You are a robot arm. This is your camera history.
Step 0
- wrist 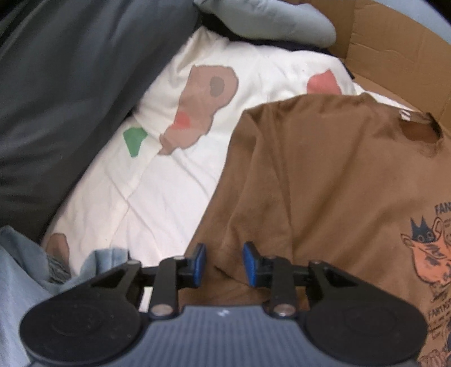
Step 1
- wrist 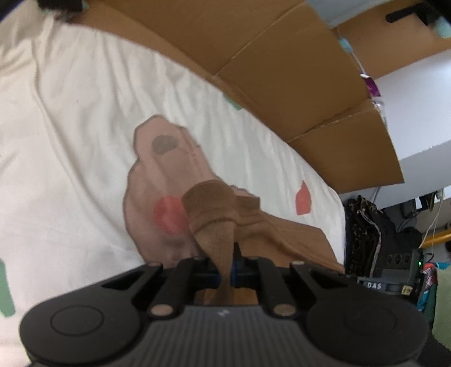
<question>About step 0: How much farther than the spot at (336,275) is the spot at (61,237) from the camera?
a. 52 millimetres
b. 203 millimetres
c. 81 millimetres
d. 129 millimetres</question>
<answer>d</answer>
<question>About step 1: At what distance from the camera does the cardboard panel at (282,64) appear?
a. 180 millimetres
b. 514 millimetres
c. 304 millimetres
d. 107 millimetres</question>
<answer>c</answer>
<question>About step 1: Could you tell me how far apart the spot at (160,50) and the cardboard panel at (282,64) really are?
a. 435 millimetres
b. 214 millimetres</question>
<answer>b</answer>
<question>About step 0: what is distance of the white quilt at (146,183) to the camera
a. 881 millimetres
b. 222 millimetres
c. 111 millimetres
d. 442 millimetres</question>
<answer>b</answer>
